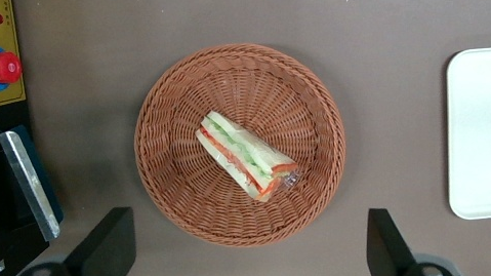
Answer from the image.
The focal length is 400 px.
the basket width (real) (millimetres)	292
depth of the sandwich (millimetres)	509
